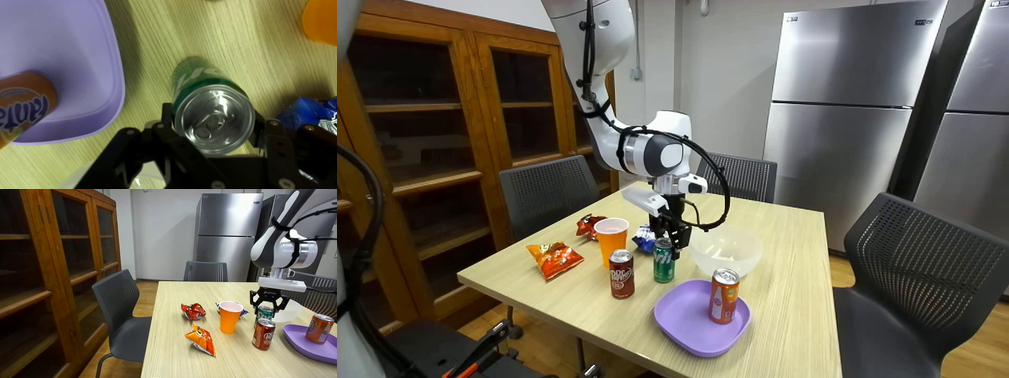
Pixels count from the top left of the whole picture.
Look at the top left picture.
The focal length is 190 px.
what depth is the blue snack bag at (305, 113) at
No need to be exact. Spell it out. Two hundred two millimetres
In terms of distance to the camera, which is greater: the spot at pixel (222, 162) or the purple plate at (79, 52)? The purple plate at (79, 52)
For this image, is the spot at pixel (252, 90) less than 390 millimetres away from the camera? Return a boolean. True
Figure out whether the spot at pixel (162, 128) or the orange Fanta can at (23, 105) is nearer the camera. The spot at pixel (162, 128)
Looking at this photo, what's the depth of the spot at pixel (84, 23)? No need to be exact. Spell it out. Two hundred six millimetres
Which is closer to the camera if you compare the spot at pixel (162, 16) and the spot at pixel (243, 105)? The spot at pixel (243, 105)
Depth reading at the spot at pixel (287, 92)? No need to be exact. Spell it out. Two hundred thirty-two millimetres
